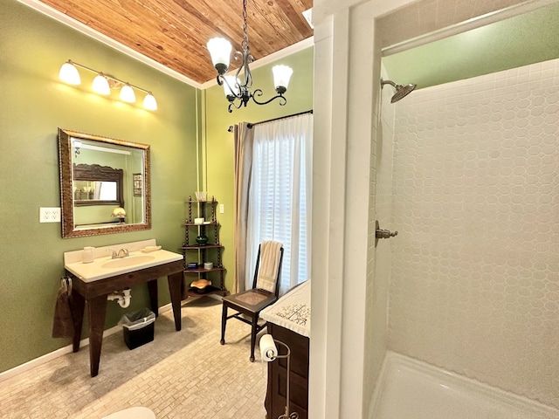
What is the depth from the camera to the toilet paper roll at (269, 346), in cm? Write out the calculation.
Edge pixels: (266, 333), (270, 362)
Actual size across the line of sight ≈ 12.0 cm
Size in pixels = √((270 - 266)² + (362 - 333)²) = 29 px
Focal length ≈ 220 px
Depth = focal length · actual size / size in pixels = 220 · 12.0 / 29 = 91.0 cm
